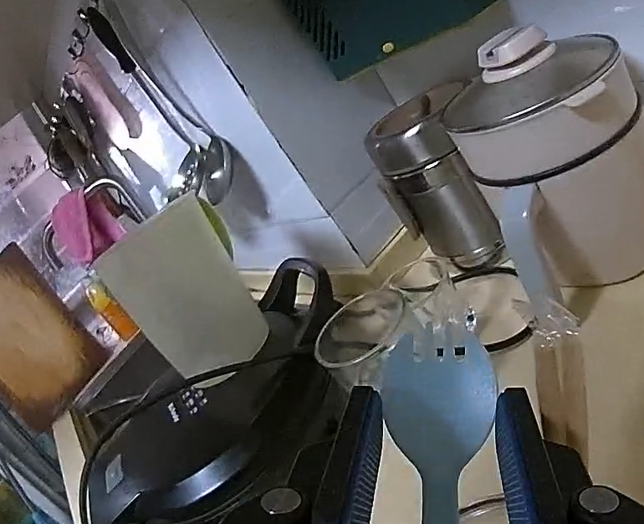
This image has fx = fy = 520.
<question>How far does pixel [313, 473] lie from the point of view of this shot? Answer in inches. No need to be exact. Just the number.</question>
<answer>4</answer>
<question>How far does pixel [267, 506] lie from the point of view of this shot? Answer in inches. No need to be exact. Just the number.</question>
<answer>3</answer>
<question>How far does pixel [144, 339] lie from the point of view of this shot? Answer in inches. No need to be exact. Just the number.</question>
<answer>46</answer>
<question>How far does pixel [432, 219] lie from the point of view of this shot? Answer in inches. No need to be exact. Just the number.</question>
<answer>21</answer>
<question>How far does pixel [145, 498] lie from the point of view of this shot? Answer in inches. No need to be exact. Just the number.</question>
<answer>16</answer>
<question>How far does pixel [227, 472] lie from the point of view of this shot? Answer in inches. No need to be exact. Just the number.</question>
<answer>15</answer>
